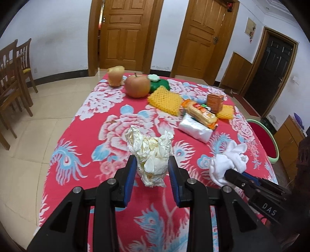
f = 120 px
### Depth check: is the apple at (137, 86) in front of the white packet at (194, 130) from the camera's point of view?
Nope

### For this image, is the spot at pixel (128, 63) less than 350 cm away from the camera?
Yep

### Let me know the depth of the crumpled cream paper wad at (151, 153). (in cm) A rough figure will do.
Roughly 12 cm

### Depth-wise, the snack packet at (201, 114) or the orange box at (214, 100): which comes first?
The snack packet

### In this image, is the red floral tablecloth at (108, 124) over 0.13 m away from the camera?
Yep

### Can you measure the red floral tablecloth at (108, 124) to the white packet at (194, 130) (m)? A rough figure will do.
Roughly 0.18 m

